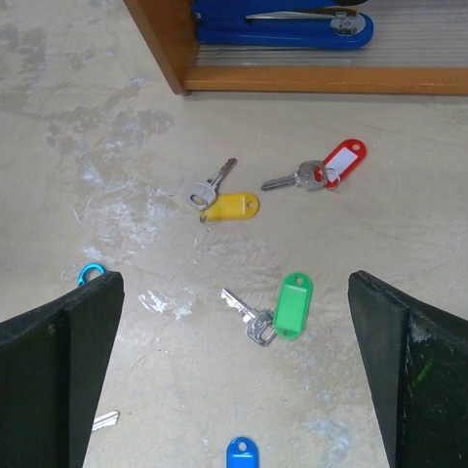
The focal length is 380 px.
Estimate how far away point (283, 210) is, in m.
0.30
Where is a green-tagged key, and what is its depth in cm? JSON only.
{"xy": [291, 304], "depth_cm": 28.1}
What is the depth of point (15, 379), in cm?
7.8
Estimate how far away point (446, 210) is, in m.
0.28
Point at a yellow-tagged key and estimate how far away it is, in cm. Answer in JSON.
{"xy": [229, 206], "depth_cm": 31.0}
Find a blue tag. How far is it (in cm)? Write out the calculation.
Location: (242, 454)
Edges: (226, 452), (257, 452)
Apparent size = 257 − 226 = 31 px
Real size ≈ 2.2 cm
Distance from the camera = focal length × real size ÷ apparent size = 380 × 2.2 ÷ 31 = 27.0 cm
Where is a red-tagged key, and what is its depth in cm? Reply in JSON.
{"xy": [338, 163], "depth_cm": 30.4}
